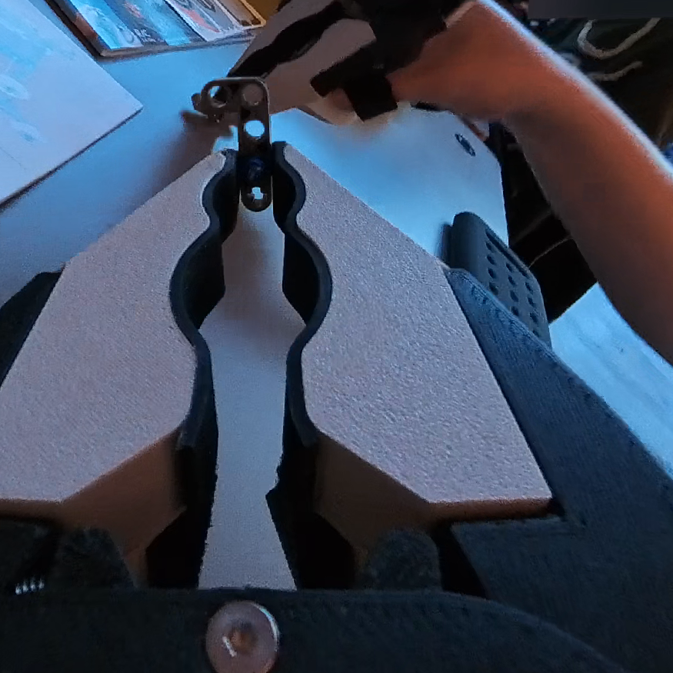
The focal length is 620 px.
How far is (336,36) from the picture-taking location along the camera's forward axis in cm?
30.4

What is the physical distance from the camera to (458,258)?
1.561 feet

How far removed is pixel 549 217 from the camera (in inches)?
53.96

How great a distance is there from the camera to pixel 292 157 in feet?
0.397

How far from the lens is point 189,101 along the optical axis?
334mm

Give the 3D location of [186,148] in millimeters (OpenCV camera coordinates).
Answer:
(-80, -100, 306)

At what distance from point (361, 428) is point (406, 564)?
1.6cm

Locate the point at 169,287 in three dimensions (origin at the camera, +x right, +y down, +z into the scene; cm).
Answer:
(-2.5, -0.8, 9.0)

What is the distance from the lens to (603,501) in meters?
0.073

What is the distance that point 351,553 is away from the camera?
9.38 inches

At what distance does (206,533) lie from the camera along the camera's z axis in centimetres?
21.0

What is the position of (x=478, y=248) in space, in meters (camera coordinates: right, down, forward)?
(0.106, -0.074, 0.490)

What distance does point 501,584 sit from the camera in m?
0.065
